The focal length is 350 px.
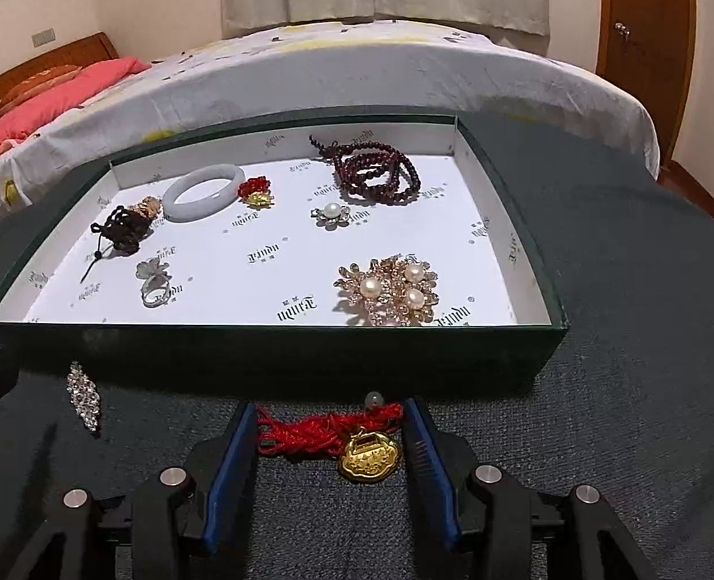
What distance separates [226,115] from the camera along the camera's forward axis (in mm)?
466

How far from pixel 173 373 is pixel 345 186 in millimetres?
152

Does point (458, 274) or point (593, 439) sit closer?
point (593, 439)

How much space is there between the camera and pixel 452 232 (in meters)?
0.197

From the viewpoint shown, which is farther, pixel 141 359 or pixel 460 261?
pixel 460 261

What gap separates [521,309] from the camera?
146mm

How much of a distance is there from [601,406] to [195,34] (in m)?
2.246

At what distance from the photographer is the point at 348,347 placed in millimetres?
115

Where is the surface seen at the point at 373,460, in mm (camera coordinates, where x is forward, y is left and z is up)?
(107, -6, -57)

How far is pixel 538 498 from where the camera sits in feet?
0.224

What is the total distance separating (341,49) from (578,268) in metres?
0.428

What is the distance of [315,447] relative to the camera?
0.363 ft

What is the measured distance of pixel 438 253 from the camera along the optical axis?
7.27 inches

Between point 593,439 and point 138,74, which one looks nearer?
point 593,439

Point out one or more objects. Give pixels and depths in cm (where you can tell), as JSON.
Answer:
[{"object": "gold lock pendant", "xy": [370, 460], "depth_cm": 10.7}, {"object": "crystal brooch", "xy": [83, 395], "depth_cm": 12.4}, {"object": "white bangle", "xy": [205, 192]}, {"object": "ring", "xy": [155, 291]}, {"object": "pearl brooch", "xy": [391, 283], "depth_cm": 15.8}]

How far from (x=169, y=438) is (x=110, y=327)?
5.2 cm

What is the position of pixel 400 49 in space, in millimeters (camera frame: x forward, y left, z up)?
(401, -66, 335)

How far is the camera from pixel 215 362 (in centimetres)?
12.8
